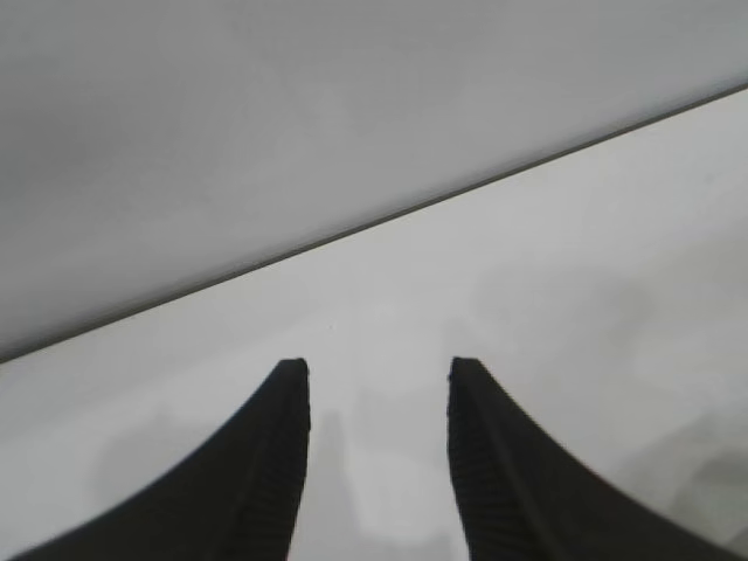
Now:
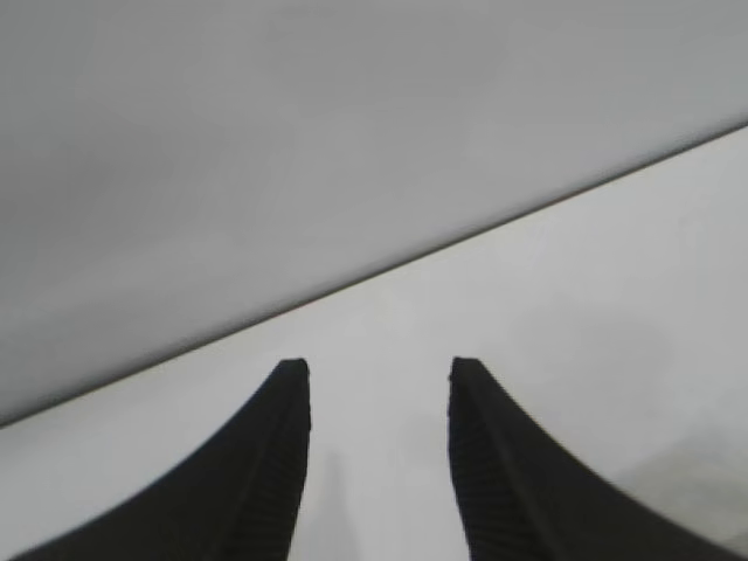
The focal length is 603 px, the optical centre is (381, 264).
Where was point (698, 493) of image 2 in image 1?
[714, 466]
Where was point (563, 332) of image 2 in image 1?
[573, 288]
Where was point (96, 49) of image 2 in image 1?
out of view
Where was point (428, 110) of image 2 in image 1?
[438, 18]
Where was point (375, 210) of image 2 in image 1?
[369, 143]
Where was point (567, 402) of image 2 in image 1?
[575, 365]
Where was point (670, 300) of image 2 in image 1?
[689, 256]
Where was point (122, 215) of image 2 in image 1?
[59, 130]
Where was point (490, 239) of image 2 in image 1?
[494, 182]
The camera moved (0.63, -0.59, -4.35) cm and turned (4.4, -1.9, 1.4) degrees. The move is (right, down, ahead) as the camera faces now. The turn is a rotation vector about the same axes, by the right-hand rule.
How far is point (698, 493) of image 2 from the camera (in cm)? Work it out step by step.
In image 1: (714, 466)
Lens distortion: small
With the camera's turn undone = (714, 466) rotated by (-4.4, 1.9, -1.4) degrees = (757, 515)
Disparity in x = 757 − 698 = 59 px
Pixels from centre = 757 − 381 = 376 px
Depth = (focal length × move right − pixels from centre × move ahead) ÷ disparity = (603 × 0.63 − 376 × (-4.35)) ÷ 59 = (379.89 − (-1635.6)) ÷ 59 = 2015.49 ÷ 59 = 34.2 cm
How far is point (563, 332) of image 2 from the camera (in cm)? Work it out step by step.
In image 1: (573, 288)
Lens distortion: small
With the camera's turn undone = (573, 288) rotated by (-4.4, 1.9, -1.4) degrees = (598, 330)
Disparity in x = 598 − 563 = 35 px
Pixels from centre = 598 − 381 = 217 px
Depth = (focal length × move right − pixels from centre × move ahead) ÷ disparity = (603 × 0.63 − 217 × (-4.35)) ÷ 35 = (379.89 − (-943.95)) ÷ 35 = 1323.84 ÷ 35 = 37.8 cm
